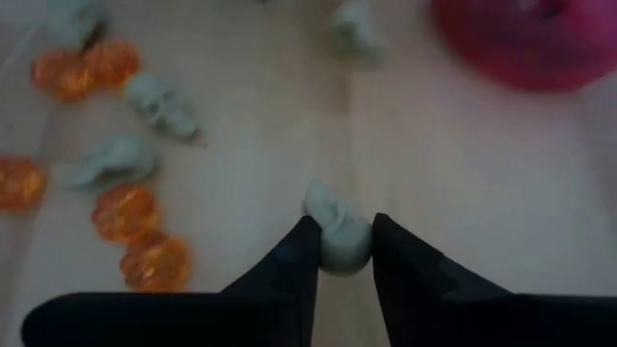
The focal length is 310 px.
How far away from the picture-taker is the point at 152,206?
12.9cm

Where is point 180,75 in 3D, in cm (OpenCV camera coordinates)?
(-6.5, -4.8, 15.4)

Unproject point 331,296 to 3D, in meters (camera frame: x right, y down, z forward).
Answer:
(0.007, 0.048, 0.124)

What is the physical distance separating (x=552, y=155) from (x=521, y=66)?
4.5cm

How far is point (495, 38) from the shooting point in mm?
139

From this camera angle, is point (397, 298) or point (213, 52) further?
point (213, 52)

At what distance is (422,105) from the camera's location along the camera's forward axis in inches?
6.10

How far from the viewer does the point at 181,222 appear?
0.428ft

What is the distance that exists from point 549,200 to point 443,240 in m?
0.054

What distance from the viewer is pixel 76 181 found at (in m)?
0.121

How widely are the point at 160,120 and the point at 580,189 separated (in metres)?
0.192

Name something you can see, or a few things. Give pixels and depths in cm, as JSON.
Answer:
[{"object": "whitish-grey skull", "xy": [339, 240], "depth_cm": 9.6}]

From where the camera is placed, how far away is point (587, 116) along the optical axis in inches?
6.20

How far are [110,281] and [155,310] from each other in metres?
0.108

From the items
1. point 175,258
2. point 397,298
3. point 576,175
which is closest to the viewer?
point 397,298

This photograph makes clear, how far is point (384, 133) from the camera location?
0.488 feet

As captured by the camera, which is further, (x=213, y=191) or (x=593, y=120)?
(x=593, y=120)

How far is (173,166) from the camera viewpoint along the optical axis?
0.454 feet
